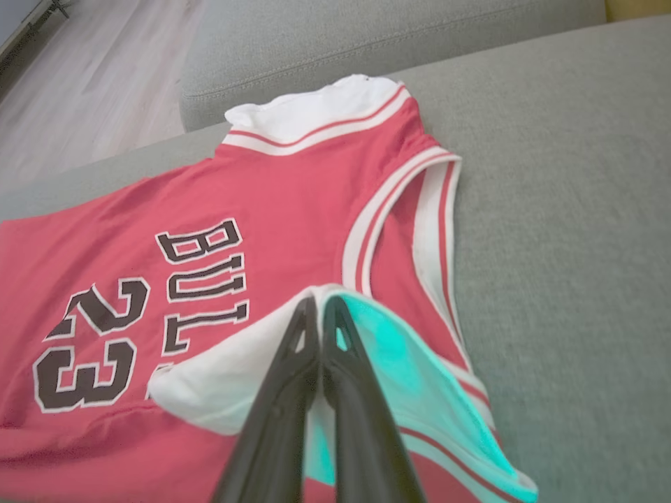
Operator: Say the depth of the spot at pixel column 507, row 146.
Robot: 225 millimeters.
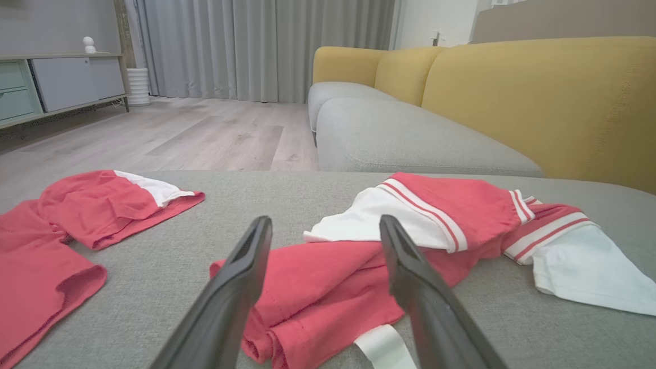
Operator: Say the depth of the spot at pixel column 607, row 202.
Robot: 431 millimeters.
